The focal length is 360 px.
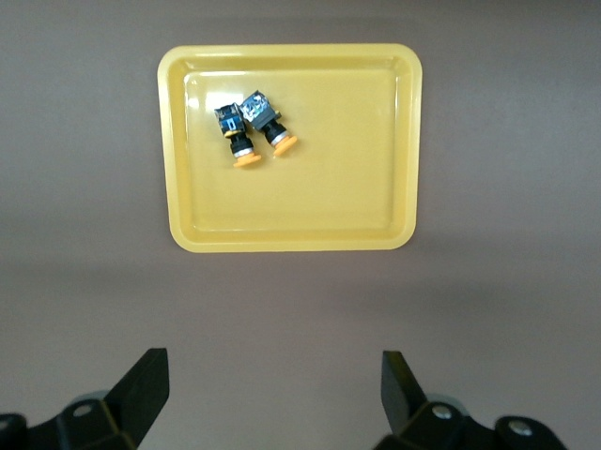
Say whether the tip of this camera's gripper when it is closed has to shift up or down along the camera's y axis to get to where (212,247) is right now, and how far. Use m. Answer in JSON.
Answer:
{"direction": "up", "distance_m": 0.031}

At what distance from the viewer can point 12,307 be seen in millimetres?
542

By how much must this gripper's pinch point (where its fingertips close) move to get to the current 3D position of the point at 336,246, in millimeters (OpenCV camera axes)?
(58, -32, 342)

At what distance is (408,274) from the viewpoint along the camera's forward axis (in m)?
0.535

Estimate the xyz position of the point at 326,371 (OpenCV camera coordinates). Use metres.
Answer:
(0.036, 0.227, 0.565)

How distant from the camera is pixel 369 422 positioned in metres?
0.582

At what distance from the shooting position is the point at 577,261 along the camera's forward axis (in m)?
0.533

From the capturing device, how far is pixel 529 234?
52.5cm

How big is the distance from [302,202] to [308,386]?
0.955 ft

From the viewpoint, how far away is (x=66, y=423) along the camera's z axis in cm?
10.0

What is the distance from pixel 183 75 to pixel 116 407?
1.490 ft

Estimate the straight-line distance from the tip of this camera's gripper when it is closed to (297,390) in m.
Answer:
0.453

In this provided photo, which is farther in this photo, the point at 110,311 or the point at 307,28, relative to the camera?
the point at 110,311

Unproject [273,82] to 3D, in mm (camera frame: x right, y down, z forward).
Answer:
(-39, -192, 484)

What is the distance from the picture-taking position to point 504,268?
0.534m

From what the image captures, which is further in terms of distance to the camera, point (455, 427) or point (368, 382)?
point (368, 382)

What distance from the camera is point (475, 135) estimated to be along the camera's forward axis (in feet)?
1.634

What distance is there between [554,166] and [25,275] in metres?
0.781

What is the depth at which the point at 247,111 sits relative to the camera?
45.8 centimetres

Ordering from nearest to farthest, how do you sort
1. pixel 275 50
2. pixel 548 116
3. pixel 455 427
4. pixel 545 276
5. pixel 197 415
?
pixel 455 427 < pixel 275 50 < pixel 548 116 < pixel 545 276 < pixel 197 415

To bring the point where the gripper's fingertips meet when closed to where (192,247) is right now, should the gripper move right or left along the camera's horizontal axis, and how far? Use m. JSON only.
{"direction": "left", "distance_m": 0.141}

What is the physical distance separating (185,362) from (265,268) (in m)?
0.198

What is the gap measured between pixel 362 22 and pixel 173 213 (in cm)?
35.5

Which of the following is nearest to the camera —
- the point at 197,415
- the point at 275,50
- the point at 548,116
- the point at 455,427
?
the point at 455,427

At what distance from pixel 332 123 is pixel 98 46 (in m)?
0.326

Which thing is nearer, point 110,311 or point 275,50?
point 275,50

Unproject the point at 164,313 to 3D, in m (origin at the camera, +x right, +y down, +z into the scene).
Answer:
(-0.208, 0.131, 0.545)
